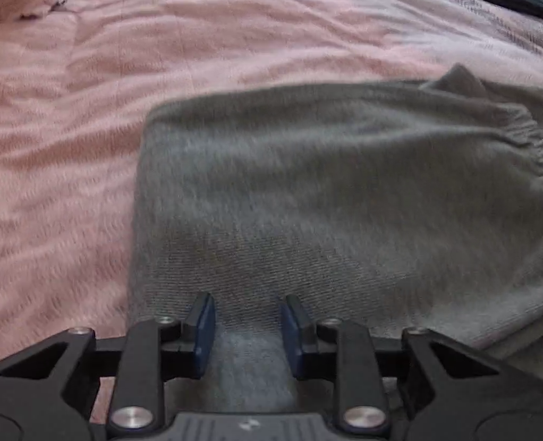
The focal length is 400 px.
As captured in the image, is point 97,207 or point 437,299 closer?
point 437,299

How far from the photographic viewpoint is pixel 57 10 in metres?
0.51

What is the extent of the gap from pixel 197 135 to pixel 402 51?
0.922 ft

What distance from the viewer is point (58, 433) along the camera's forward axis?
0.05 m

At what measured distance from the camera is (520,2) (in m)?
0.54

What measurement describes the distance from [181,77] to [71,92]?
119 mm

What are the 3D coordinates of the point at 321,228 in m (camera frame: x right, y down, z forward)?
(0.026, 0.004, 0.205)

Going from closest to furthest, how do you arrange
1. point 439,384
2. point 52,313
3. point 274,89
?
point 439,384 < point 52,313 < point 274,89

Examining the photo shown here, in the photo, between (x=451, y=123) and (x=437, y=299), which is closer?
(x=437, y=299)

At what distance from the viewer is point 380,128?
0.24 meters

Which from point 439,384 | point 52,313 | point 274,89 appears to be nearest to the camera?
point 439,384

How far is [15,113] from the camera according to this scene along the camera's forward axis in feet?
1.07

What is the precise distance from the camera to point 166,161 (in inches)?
8.90

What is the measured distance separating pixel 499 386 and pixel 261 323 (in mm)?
122

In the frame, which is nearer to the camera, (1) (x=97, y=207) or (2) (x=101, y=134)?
(1) (x=97, y=207)

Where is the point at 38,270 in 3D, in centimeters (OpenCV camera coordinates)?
(-13.2, 2.9, 19.7)

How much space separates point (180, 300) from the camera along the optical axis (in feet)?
0.57

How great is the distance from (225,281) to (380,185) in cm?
10.4

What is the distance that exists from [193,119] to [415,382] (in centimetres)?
21.9

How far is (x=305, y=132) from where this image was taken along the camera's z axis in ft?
0.81

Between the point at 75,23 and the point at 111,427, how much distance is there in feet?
1.91

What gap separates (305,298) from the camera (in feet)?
0.60

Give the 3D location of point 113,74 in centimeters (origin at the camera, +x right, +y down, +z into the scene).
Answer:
(-16.6, -15.4, 37.4)
